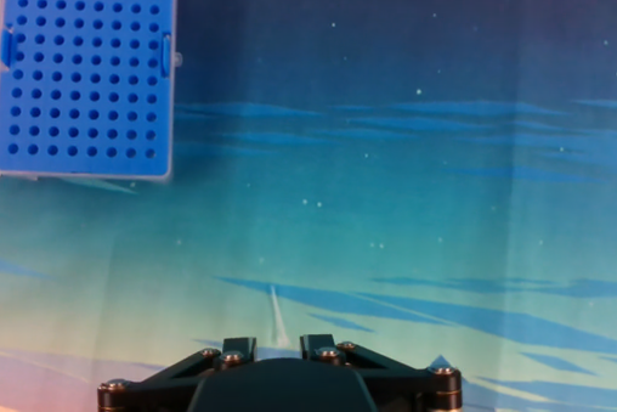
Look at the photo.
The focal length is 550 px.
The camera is 0.30 m above the table.
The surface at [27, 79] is 0.03 m above the table.
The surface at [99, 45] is 0.03 m above the table.
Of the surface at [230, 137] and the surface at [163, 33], the surface at [163, 33] is higher.
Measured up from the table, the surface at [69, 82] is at 0.03 m.
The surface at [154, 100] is 0.03 m above the table.
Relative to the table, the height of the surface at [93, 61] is 0.03 m.
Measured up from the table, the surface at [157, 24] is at 0.03 m.
